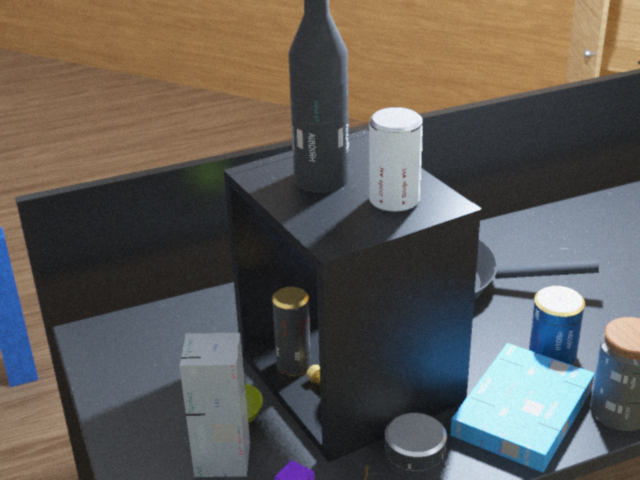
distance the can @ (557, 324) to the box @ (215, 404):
0.5 meters
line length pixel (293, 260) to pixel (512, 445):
0.4 meters
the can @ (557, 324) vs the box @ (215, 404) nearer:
the box
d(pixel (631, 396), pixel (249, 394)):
0.5 meters
